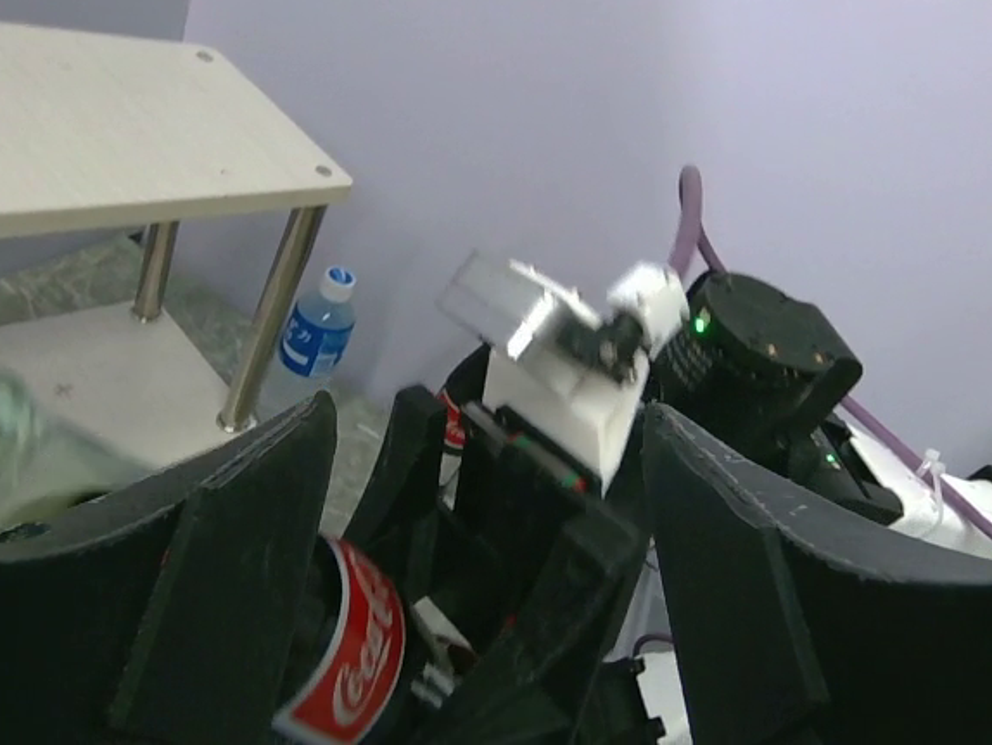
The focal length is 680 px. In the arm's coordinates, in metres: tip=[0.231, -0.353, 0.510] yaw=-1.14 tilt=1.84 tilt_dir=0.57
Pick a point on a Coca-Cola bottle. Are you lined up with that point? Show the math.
Coca-Cola bottle: at (365, 680)
Spot straight below the gripper: (381, 586)
Offset right in the picture ≈ 0.004 m
Offset up in the picture ≈ -0.020 m
Picture right, in the arm's axes = (cos(yaw), sin(yaw)) = (cos(-1.14), sin(-1.14)) = (0.418, -0.909)
Picture up, in the arm's axes = (-sin(yaw), cos(yaw)) = (0.909, 0.418)
Move = offset right * picture right + offset up * picture up = 0.004 * (0.418, -0.909) + (-0.020) * (0.909, 0.418) = (-0.017, -0.012) m
Target = tip + move = (0.231, -0.353) + (-0.017, -0.012) = (0.214, -0.365) m
Distance to move = sqrt((-0.017)^2 + (-0.012)^2) = 0.021 m
Lined up (within 0.02 m)? 0.021 >= 0.02, so no
